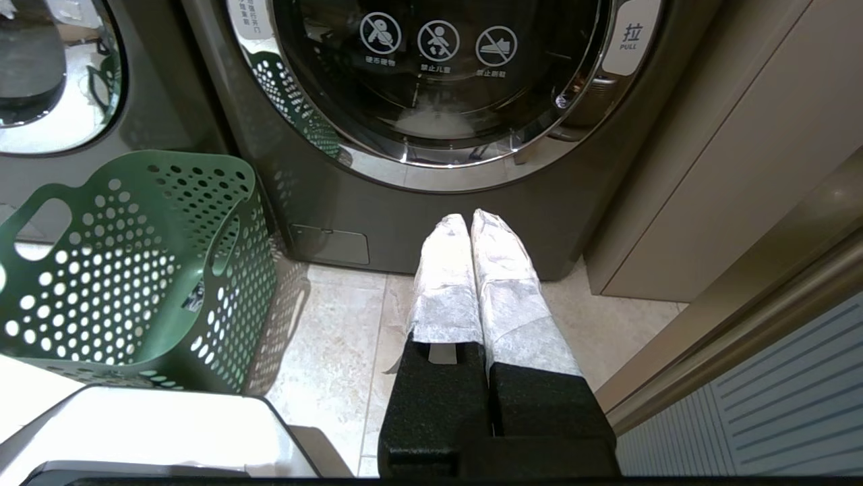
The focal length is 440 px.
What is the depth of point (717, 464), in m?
0.41
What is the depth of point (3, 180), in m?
0.80
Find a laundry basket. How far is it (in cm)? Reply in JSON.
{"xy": [133, 311], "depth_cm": 80.6}
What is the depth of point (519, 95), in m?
0.61
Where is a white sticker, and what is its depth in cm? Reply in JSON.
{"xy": [621, 63], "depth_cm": 55.5}
